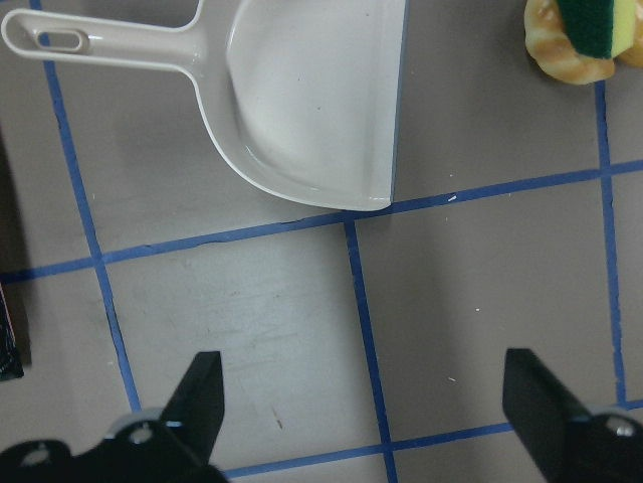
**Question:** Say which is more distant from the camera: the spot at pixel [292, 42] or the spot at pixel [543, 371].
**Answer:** The spot at pixel [292, 42].

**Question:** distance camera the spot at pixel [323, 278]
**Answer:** Roughly 443 millimetres.

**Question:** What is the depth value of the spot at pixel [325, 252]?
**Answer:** Roughly 439 millimetres.

